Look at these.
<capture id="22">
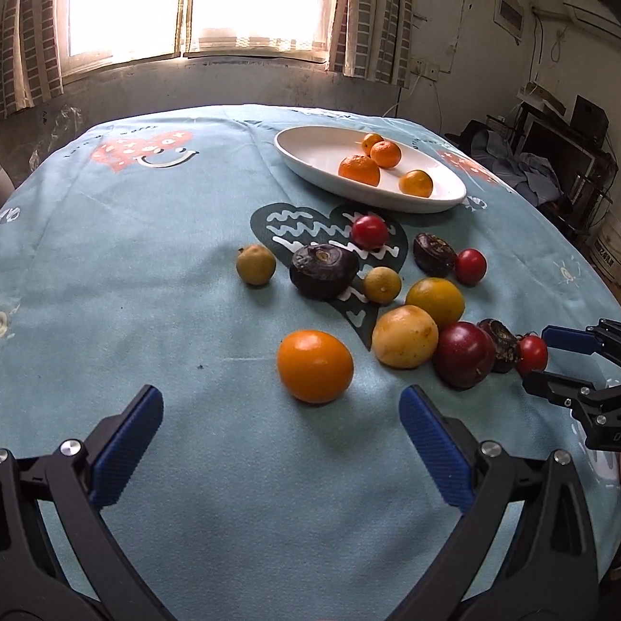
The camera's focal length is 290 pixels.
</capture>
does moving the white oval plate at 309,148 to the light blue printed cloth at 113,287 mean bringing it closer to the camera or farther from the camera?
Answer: Closer
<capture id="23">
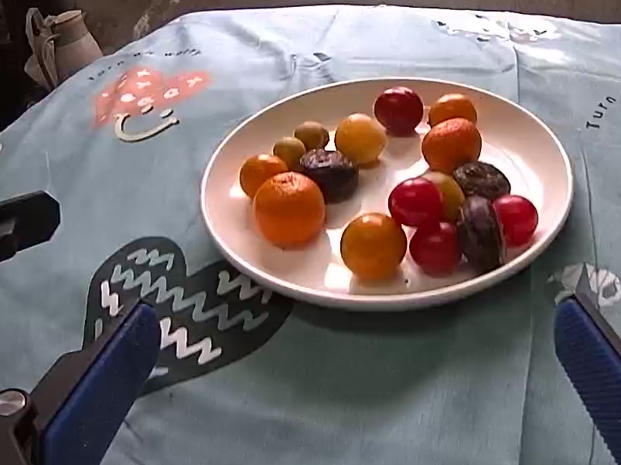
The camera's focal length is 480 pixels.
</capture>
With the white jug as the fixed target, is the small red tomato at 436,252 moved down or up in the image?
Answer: Up
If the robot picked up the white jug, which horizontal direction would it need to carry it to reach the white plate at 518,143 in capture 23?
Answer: Right
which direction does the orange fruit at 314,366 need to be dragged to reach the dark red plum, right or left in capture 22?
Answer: Right
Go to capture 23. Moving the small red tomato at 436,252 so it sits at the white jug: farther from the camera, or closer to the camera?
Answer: Farther
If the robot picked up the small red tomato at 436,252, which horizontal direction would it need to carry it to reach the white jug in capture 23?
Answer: Left
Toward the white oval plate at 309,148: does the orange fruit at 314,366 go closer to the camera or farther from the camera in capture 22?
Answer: Farther
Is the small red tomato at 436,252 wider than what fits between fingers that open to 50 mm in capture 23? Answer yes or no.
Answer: No
